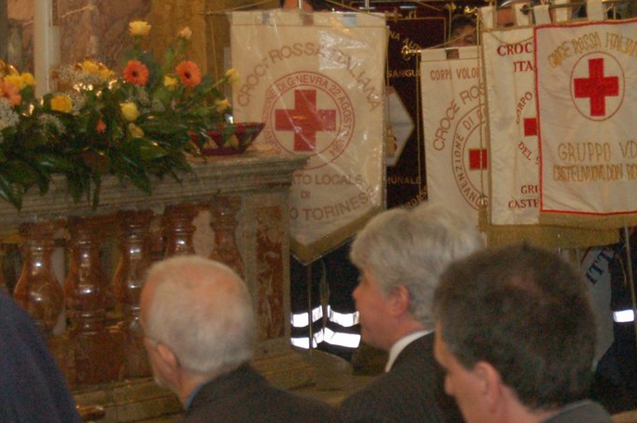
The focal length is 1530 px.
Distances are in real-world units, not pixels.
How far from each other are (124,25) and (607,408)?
11.9ft

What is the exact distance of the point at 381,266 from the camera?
3626 mm

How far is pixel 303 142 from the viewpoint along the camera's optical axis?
24.0 feet

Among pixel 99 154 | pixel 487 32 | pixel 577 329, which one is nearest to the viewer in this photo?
pixel 577 329

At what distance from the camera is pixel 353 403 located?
3504mm

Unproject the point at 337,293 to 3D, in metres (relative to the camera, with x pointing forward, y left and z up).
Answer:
(7.70, -0.10, -0.42)

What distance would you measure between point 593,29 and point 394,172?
193cm

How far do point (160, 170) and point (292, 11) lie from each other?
192cm

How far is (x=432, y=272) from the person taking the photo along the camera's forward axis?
358 centimetres

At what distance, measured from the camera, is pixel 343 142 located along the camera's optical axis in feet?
23.8

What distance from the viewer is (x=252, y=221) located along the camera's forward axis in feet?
20.5

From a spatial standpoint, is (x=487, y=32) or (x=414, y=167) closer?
(x=487, y=32)

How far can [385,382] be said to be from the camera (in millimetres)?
3501

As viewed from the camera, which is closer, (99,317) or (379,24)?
(99,317)

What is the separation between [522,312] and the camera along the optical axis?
2.46m

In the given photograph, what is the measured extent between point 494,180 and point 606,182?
61 cm

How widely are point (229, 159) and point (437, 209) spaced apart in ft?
8.08

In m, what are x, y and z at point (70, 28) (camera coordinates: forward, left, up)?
(8.78, 1.39, 1.03)

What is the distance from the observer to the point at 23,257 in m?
5.46

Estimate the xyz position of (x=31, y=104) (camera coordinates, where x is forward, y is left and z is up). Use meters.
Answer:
(5.36, 0.98, 0.37)

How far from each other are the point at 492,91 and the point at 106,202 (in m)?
2.00

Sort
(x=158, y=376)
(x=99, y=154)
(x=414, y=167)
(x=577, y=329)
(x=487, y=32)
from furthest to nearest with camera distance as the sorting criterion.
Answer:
(x=414, y=167) > (x=487, y=32) > (x=99, y=154) > (x=158, y=376) > (x=577, y=329)

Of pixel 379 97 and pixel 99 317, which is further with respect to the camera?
pixel 379 97
